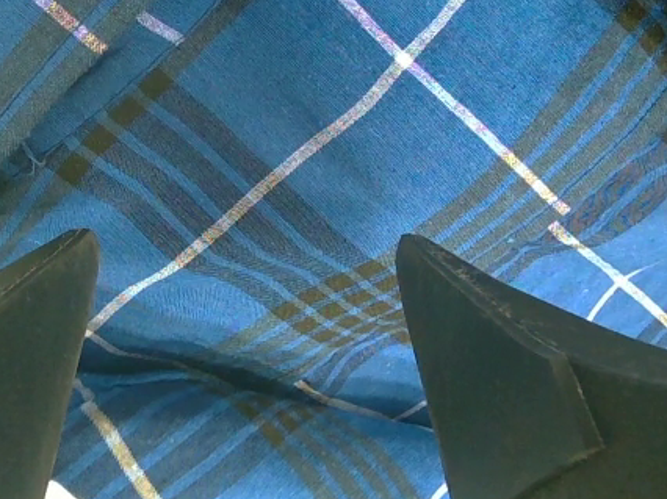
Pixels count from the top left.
tool tip to the plaid cloth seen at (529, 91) along axis (cm):
4
fingertip-to-plaid cloth lateral offset (cm; count left as positive):
-7
